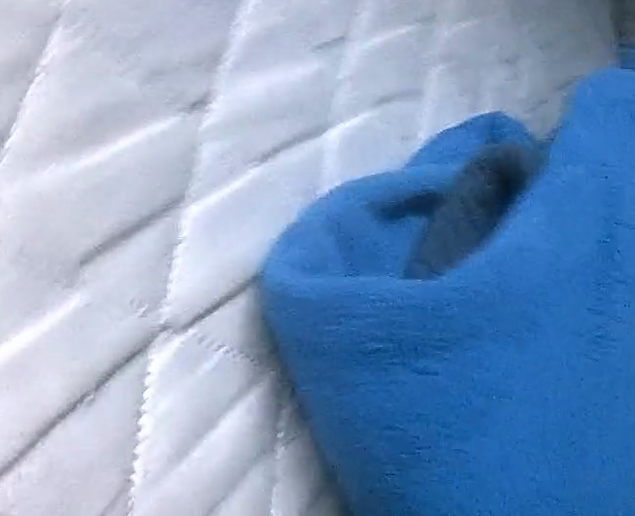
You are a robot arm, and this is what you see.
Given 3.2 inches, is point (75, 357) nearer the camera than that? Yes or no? No
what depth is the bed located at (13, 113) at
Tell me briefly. Approximately 4.4 inches.
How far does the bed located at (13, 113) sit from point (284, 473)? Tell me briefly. Close to 3.9 inches.
